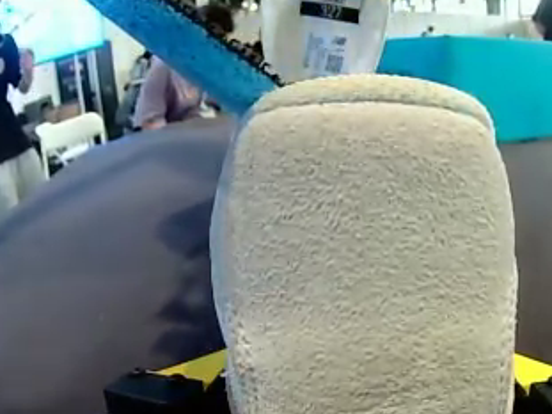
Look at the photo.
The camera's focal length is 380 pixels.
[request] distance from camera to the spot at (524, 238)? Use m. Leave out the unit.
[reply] 0.21
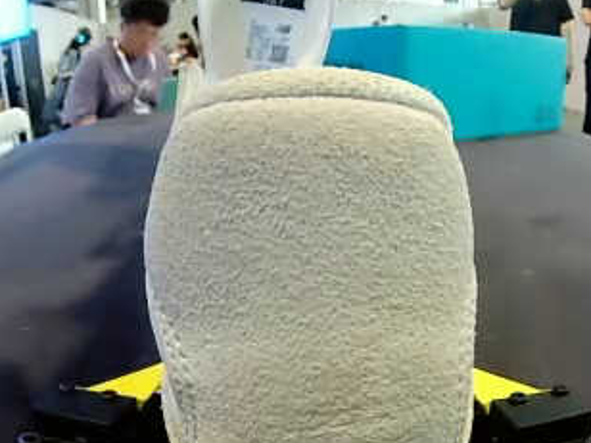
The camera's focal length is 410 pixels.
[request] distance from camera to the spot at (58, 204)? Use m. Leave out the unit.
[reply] 0.37
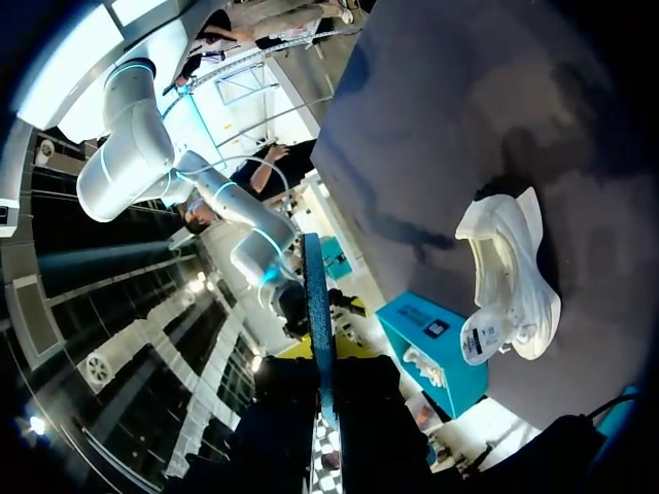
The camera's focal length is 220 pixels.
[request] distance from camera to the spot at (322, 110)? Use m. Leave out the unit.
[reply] 2.07
